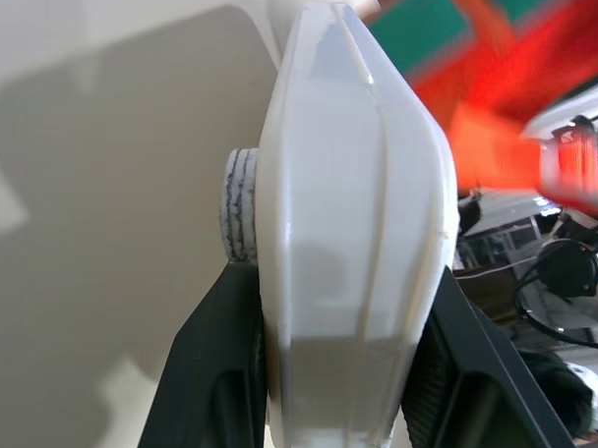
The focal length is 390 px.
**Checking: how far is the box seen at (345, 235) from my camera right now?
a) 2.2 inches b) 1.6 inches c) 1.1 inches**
a) 2.2 inches

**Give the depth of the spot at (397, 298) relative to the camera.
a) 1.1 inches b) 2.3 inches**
b) 2.3 inches

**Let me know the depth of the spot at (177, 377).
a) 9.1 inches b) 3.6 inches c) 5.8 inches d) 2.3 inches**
d) 2.3 inches

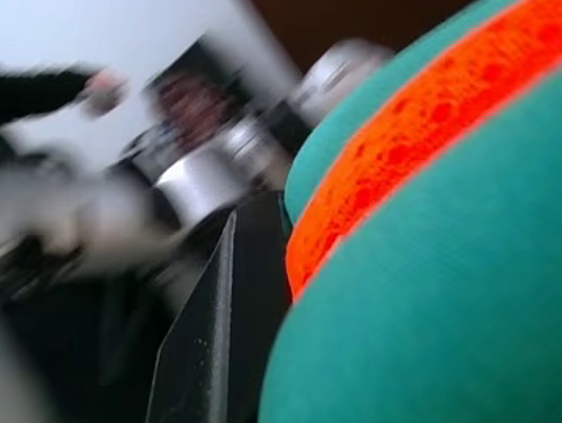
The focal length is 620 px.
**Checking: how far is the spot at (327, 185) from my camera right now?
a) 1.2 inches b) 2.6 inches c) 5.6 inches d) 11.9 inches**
b) 2.6 inches

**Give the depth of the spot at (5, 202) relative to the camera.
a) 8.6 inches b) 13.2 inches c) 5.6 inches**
b) 13.2 inches

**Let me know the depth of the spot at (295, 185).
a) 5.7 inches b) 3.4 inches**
b) 3.4 inches

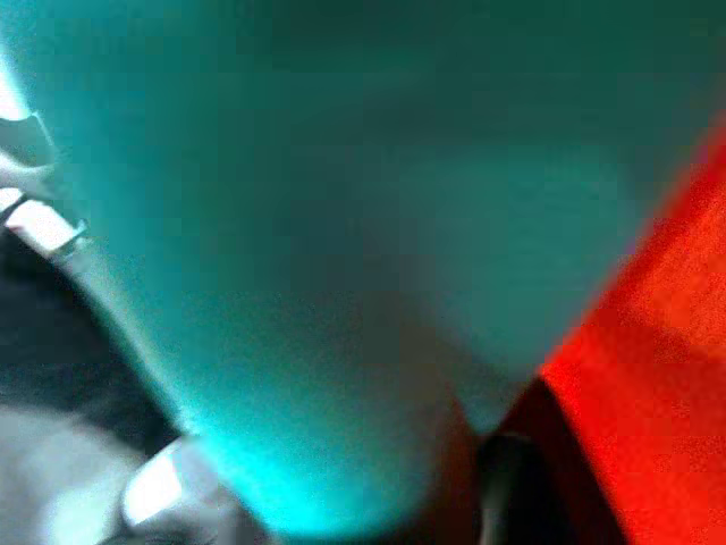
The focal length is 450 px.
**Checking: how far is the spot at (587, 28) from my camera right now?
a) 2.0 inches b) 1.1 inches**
a) 2.0 inches

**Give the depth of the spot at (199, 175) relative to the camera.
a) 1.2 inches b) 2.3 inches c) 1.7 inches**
c) 1.7 inches

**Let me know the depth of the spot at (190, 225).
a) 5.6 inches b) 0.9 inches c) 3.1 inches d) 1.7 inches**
d) 1.7 inches

